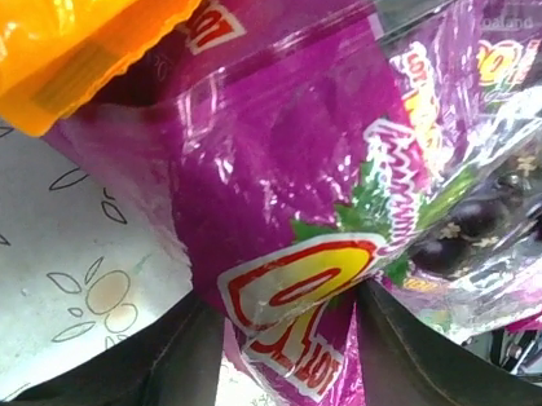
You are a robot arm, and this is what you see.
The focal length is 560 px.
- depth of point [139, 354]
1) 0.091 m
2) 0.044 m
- 1
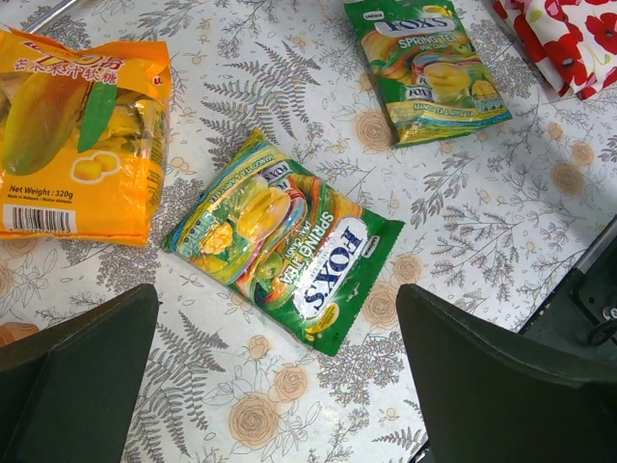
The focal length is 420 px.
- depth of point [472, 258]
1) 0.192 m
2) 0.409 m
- 2
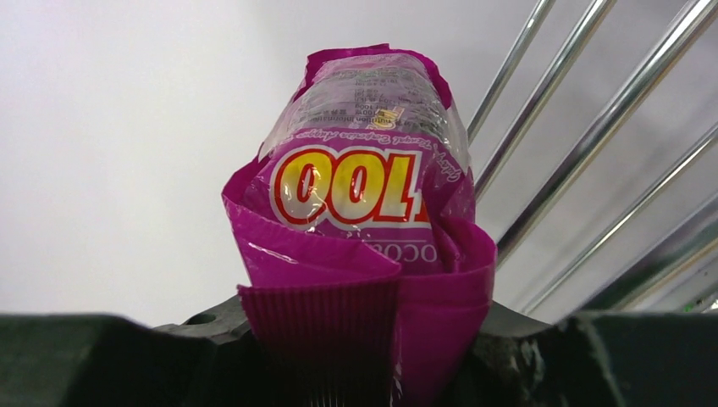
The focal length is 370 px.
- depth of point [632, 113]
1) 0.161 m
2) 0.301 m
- 2
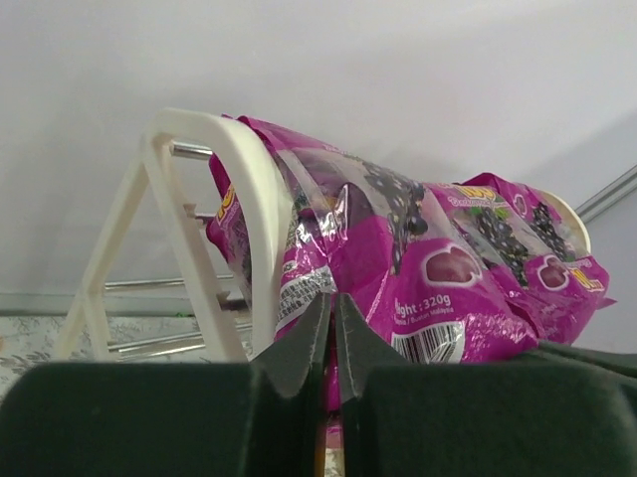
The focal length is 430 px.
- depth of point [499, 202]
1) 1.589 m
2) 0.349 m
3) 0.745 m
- 2
